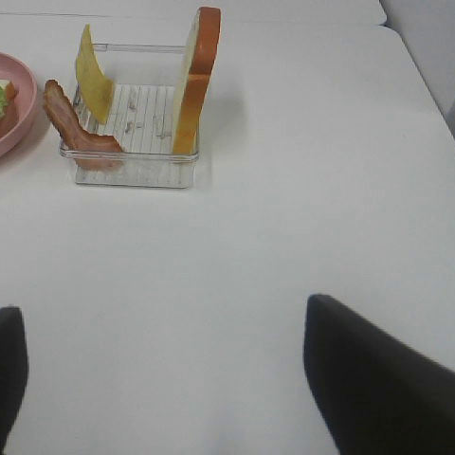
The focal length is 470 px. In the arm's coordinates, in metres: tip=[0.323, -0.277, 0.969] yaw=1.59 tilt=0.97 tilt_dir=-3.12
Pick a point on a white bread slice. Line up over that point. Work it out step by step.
White bread slice: at (201, 46)
Where the gripper would land: below the picture
Gap right in the picture: about 0.042 m
Gap up in the picture: about 0.303 m
Picture right, in the arm's axes = (cos(yaw), sin(yaw)) = (cos(1.59), sin(1.59)) = (-0.019, 1.000)
Picture up, in the arm's axes = (-sin(yaw), cos(yaw)) = (-1.000, -0.019)
Move = gap right * picture right + gap up * picture up = 0.042 * (-0.019, 1.000) + 0.303 * (-1.000, -0.019) = (-0.304, 0.036) m
Goal = tip + move = (0.323, -0.277) + (-0.304, 0.036) = (0.019, -0.241) m
Distance to move = sqrt((-0.304)^2 + 0.036^2) = 0.306 m
Lined up to begin with (within 0.02 m)? 0.306 >= 0.02, so no
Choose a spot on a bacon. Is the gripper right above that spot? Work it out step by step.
Bacon: at (62, 116)
Where the gripper would land: below the picture
Gap right in the picture: about -0.085 m
Gap up in the picture: about 0.284 m
Picture right, in the arm's axes = (cos(yaw), sin(yaw)) = (cos(1.59), sin(1.59)) = (-0.019, 1.000)
Picture up, in the arm's axes = (-sin(yaw), cos(yaw)) = (-1.000, -0.019)
Move = gap right * picture right + gap up * picture up = -0.085 * (-0.019, 1.000) + 0.284 * (-1.000, -0.019) = (-0.282, -0.090) m
Goal = tip + move = (0.323, -0.277) + (-0.282, -0.090) = (0.041, -0.367) m
Distance to move = sqrt((-0.282)^2 + (-0.090)^2) = 0.296 m
Lined up (within 0.02 m)? 0.296 >= 0.02, so no
